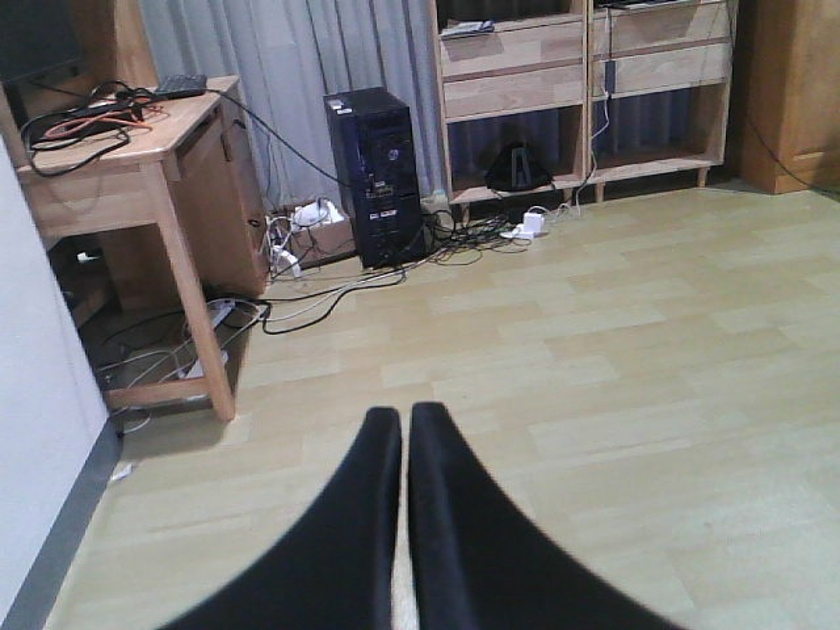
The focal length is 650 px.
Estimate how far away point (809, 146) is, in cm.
260.8
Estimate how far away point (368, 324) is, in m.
2.106
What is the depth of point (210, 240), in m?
2.312
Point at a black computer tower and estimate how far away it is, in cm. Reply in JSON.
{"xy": [372, 141], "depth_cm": 227.9}
